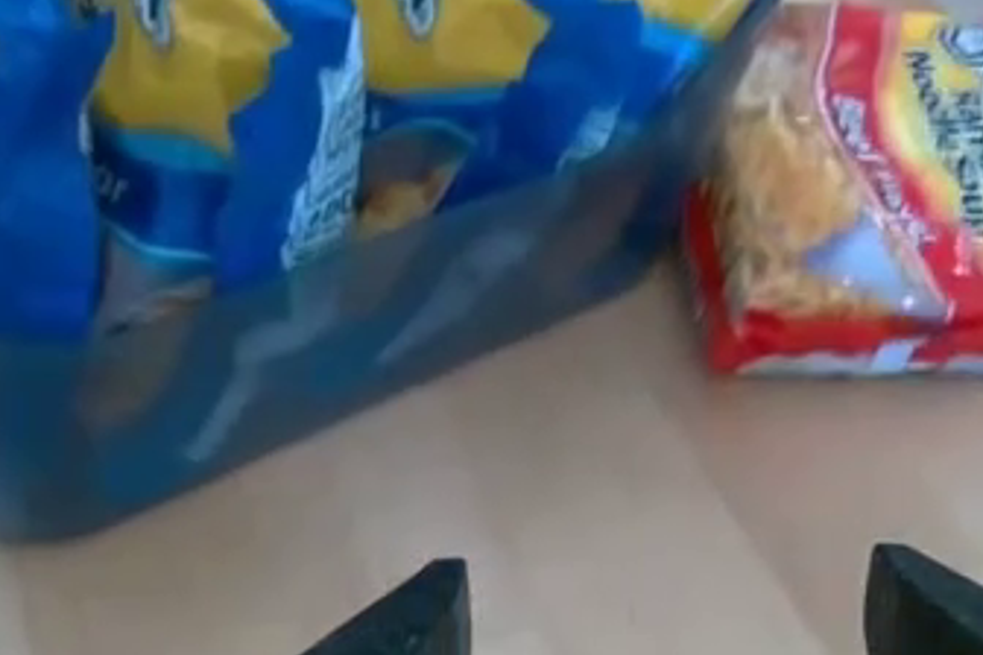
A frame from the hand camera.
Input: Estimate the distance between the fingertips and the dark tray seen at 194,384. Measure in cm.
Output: 10.4 cm.
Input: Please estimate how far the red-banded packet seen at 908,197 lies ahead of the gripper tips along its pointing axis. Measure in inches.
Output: That'd be 5.7 in.
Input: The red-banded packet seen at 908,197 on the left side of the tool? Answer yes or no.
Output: no
